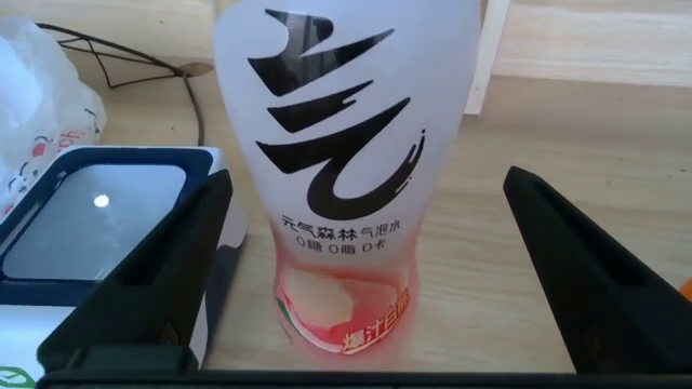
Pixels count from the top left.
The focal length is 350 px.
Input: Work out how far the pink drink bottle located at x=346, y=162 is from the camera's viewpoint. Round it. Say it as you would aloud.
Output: Eight centimetres.
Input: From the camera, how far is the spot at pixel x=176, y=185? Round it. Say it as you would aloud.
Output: Eighteen centimetres.
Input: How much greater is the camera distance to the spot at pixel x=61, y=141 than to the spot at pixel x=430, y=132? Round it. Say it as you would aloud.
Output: Nineteen centimetres.
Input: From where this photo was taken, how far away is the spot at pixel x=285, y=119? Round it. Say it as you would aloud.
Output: Seven centimetres.
